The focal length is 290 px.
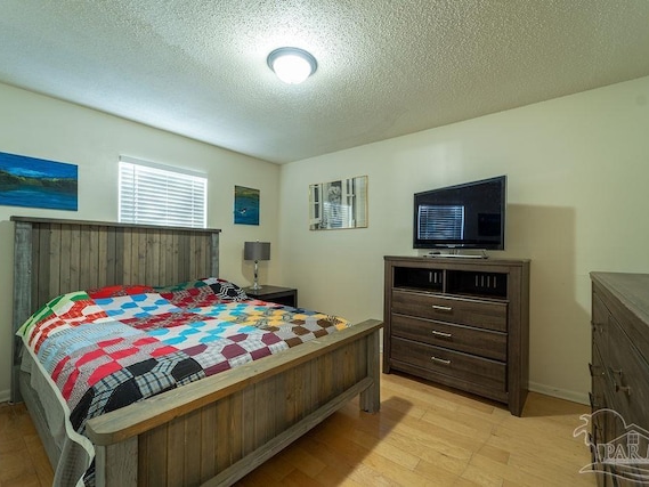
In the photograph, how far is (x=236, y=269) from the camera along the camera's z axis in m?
3.85

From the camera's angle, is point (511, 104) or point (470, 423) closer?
point (470, 423)

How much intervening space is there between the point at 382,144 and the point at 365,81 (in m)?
1.22

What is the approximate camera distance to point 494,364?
2.12 meters

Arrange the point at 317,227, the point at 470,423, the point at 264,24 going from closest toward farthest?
the point at 264,24 < the point at 470,423 < the point at 317,227

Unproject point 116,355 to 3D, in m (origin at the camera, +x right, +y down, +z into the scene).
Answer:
(-0.96, 0.52, 1.40)

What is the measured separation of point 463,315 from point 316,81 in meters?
2.11

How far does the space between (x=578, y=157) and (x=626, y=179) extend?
336 millimetres

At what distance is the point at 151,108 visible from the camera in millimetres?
2683

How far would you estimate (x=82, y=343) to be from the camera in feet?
5.16

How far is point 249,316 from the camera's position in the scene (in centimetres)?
222

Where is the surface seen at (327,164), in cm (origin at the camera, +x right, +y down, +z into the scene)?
(5, -102, 381)

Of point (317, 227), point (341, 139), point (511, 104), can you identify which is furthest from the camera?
point (317, 227)

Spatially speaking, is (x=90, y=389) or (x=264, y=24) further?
(x=264, y=24)

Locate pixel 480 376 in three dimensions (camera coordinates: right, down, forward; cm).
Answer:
(119, 101, 218)

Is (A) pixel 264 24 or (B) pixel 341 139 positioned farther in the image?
(B) pixel 341 139

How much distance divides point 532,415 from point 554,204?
161 cm

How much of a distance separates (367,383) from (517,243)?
171 centimetres

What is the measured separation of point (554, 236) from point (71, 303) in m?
3.75

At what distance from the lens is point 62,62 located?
6.68 ft

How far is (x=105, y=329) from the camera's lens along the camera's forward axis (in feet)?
5.95

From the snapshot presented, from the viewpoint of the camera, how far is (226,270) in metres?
3.75

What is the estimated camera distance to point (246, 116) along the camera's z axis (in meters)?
2.78
